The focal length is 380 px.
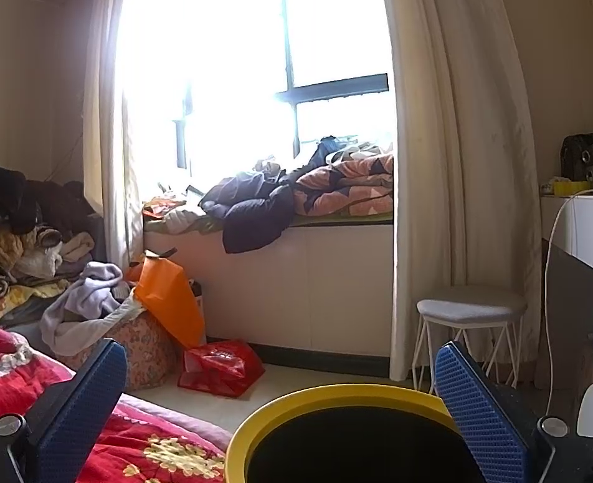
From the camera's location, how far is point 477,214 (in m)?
1.213

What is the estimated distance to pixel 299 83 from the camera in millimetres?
2290

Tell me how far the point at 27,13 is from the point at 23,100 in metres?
0.784

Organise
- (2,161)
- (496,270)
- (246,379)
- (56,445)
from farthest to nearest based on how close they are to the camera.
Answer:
(2,161) > (246,379) > (496,270) > (56,445)

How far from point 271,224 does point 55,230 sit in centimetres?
110.8

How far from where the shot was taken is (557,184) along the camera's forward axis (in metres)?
0.990

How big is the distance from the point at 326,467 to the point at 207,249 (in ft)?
4.941

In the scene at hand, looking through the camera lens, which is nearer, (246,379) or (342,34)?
(246,379)

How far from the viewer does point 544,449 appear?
6.4cm

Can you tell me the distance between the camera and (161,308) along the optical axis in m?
1.552

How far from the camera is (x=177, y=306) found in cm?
161.2

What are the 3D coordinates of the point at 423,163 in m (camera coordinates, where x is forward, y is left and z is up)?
(1.198, -0.422, 0.255)

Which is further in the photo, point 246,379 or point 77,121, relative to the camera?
point 77,121

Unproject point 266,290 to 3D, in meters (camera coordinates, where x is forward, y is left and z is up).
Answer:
(1.709, 0.132, -0.220)

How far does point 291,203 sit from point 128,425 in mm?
1250

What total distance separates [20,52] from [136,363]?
247.3 cm

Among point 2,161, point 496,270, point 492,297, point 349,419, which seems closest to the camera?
point 349,419

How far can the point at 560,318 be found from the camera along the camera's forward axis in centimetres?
110.5

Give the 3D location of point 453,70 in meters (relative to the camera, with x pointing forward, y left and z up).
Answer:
(1.167, -0.557, 0.594)

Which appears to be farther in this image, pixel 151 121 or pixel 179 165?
pixel 179 165

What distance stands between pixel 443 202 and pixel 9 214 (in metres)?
1.885

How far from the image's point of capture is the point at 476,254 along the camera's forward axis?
123.5 centimetres

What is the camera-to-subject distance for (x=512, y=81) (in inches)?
42.87
